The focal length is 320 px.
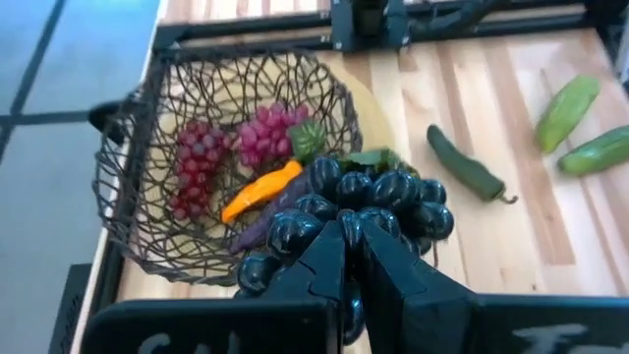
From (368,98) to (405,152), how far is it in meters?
0.107

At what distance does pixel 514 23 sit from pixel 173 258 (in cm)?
61.9

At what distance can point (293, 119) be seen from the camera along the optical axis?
42.4 cm

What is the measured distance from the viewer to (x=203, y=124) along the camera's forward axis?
1.512ft

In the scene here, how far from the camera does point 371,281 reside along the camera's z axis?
7.7cm

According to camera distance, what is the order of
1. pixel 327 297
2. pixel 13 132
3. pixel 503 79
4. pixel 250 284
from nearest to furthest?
1. pixel 327 297
2. pixel 250 284
3. pixel 503 79
4. pixel 13 132

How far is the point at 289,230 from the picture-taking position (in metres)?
0.108

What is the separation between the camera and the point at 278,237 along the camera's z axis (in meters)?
0.109

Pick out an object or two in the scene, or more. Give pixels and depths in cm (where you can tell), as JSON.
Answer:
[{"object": "purple eggplant", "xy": [261, 226]}, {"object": "orange carrot", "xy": [261, 192], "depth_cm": 40.6}]

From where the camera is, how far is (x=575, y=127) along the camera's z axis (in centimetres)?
44.8

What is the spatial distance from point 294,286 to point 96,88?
2064 mm

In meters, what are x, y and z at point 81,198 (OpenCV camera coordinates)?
(-1.070, 0.082, 1.426)

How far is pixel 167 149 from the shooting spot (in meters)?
0.459

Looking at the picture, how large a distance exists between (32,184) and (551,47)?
198.2 centimetres

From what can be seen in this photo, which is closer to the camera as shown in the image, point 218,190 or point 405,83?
point 218,190

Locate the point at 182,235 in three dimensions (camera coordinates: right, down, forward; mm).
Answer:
(-180, 74, 423)

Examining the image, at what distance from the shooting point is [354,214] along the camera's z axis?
110mm

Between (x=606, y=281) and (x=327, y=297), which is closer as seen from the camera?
(x=327, y=297)
